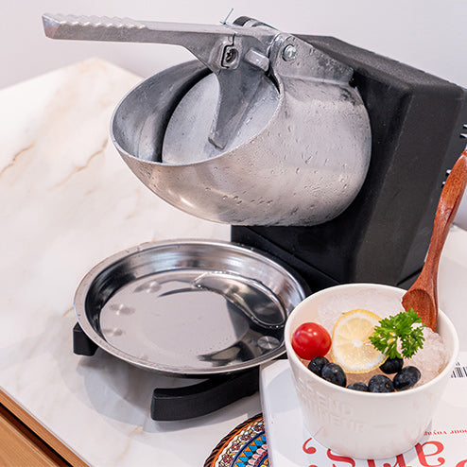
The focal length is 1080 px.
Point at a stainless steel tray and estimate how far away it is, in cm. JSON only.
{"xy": [188, 306], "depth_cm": 95.8}
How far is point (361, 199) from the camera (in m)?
0.90
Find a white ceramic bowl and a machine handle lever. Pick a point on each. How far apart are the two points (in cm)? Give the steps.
White ceramic bowl: at (364, 408), depth ≈ 75.2 cm
Machine handle lever: at (162, 32), depth ≈ 76.3 cm
Gap across the image ≈ 29.9 cm
Depth gap = 76.3 - 75.2 = 1.1 cm
Distance = √(gap across the image² + depth gap²) = √(29.9² + 1.1²) = 29.9 cm
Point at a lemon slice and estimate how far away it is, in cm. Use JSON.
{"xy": [355, 342], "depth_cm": 78.0}
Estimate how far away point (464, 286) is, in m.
1.05
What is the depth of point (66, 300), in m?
1.01
